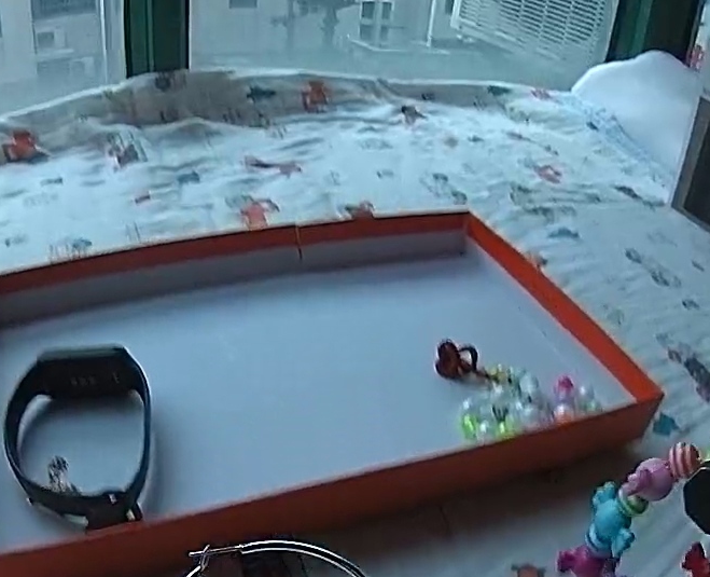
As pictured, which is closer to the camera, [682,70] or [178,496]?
[178,496]

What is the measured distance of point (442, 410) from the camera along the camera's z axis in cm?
30.3

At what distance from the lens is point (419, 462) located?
23.2 centimetres

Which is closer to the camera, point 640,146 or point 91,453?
point 91,453

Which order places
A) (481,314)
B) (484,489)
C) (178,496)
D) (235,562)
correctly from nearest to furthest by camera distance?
(235,562) → (178,496) → (484,489) → (481,314)

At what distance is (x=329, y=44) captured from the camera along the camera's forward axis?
0.660 meters

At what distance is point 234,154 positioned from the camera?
0.526m

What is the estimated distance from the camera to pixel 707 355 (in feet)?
1.260

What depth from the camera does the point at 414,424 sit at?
29.3cm

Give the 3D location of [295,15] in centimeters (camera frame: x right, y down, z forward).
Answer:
(-5.1, -27.7, 62.6)

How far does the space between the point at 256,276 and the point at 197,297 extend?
0.127 feet

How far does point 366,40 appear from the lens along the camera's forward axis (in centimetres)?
67.8

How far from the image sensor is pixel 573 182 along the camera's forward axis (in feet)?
1.911

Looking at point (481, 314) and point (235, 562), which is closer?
point (235, 562)

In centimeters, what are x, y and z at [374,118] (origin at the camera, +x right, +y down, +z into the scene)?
(2.1, -16.7, 63.2)

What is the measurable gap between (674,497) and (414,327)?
16.2cm

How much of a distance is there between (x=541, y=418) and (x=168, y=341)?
0.607 feet

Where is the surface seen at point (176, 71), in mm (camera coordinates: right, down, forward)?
(-150, -199, 555)

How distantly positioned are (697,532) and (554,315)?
14.1cm

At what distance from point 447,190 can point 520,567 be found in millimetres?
343

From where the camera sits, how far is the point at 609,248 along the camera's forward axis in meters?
0.490

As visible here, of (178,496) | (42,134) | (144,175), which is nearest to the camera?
(178,496)

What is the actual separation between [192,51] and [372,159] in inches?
8.01
